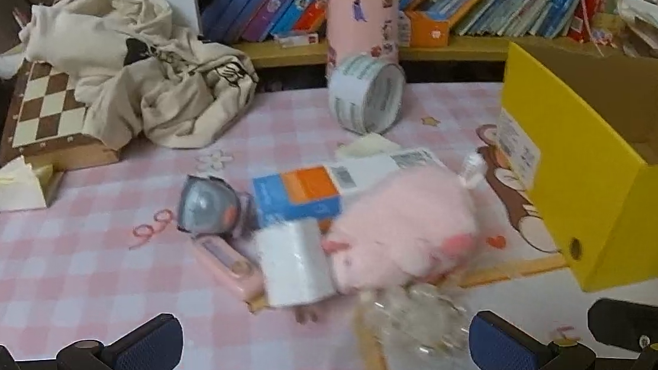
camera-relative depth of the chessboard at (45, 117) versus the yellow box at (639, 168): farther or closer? farther
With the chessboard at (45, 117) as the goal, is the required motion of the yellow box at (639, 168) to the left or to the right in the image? left
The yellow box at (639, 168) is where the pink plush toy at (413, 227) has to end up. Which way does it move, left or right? right
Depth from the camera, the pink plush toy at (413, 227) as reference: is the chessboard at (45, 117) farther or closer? farther
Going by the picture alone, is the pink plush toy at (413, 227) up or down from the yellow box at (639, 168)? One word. down
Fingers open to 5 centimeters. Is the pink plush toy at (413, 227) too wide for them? yes
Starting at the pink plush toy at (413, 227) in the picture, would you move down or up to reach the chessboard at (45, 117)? up
